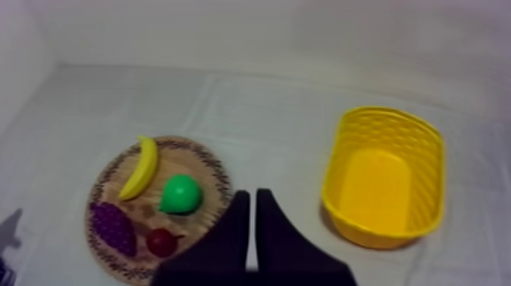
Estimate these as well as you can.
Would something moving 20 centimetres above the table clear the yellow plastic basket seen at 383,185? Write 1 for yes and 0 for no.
1
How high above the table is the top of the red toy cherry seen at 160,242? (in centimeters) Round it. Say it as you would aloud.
four centimetres
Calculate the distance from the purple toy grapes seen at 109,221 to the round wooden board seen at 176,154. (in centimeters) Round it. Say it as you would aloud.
nineteen centimetres
